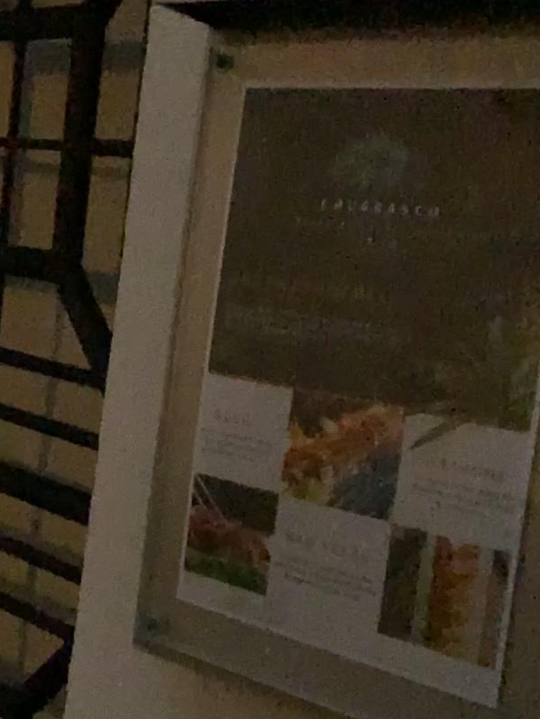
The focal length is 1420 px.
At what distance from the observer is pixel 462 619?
986 millimetres

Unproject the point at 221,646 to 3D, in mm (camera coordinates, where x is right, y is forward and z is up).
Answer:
(-38, 1124, -228)

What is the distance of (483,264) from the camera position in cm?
99

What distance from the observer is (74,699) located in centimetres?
128

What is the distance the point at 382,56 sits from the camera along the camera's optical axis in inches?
41.2

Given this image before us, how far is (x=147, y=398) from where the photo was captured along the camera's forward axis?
121 centimetres

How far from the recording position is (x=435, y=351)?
1008 mm

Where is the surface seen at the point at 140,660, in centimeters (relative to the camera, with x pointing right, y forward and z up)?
(-11, 122, -26)

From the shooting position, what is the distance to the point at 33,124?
2.17m

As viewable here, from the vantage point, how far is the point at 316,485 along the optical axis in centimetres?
107

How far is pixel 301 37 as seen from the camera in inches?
43.1
